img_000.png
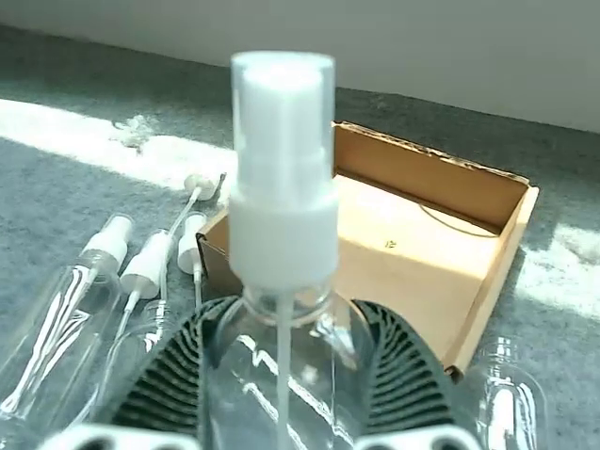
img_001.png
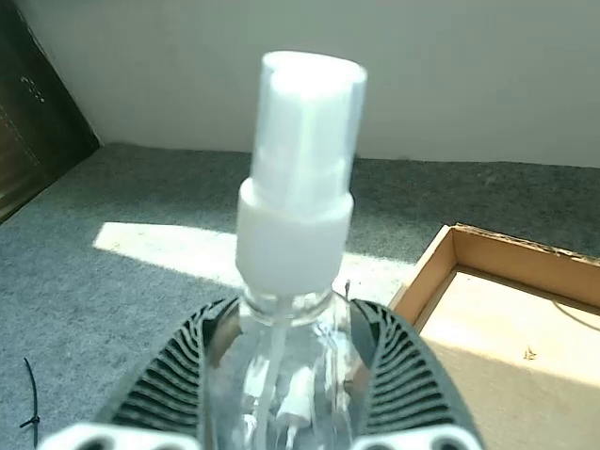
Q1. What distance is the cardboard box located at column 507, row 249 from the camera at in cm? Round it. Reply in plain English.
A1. Relative to the camera, the cardboard box located at column 507, row 249 sits at a depth of 31 cm.

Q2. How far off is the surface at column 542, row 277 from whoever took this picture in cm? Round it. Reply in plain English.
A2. The camera sees the surface at column 542, row 277 at a depth of 31 cm.

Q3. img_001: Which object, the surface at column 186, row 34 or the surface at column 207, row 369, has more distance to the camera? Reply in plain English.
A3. Out of the surface at column 186, row 34 and the surface at column 207, row 369, the one further from the camera is the surface at column 186, row 34.

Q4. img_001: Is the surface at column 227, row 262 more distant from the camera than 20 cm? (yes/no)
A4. Yes.

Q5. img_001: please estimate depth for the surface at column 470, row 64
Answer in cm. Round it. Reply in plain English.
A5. The distance between the lens and the surface at column 470, row 64 is 38 cm.

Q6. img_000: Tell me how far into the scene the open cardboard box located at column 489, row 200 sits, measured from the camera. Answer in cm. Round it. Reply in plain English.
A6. The open cardboard box located at column 489, row 200 is at a depth of 29 cm.

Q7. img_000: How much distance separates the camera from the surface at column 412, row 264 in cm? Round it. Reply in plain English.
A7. The depth of the surface at column 412, row 264 is 28 cm.

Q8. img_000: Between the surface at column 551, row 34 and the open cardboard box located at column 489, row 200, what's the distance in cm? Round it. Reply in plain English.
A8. From the surface at column 551, row 34 to the open cardboard box located at column 489, row 200 it is 18 cm.

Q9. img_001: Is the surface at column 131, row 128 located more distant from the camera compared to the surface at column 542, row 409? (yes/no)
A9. Yes.

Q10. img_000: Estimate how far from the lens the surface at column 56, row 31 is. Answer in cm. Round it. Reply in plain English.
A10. From the lens, the surface at column 56, row 31 is about 56 cm away.

